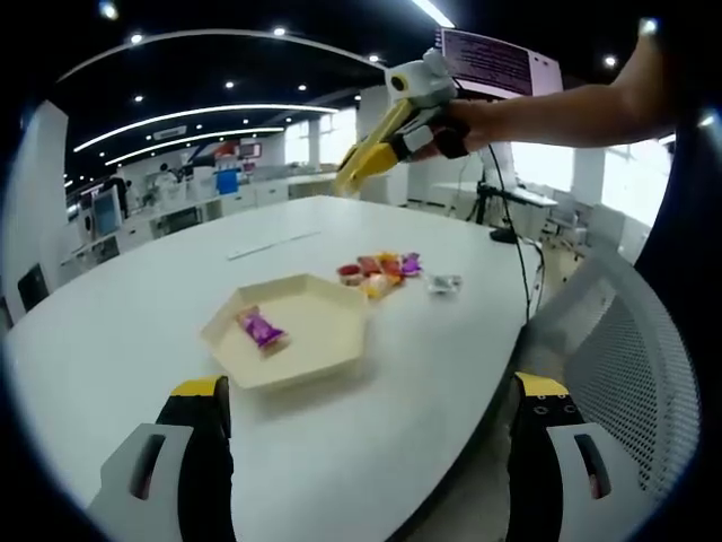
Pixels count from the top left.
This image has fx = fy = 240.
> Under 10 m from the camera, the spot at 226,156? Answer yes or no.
yes
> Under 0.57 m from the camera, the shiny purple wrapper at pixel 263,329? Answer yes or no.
yes
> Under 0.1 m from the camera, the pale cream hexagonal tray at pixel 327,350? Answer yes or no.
no
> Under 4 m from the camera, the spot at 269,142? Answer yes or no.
no
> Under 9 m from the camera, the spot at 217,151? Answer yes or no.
yes
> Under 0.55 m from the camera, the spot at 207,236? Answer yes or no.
no
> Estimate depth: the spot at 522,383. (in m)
0.088
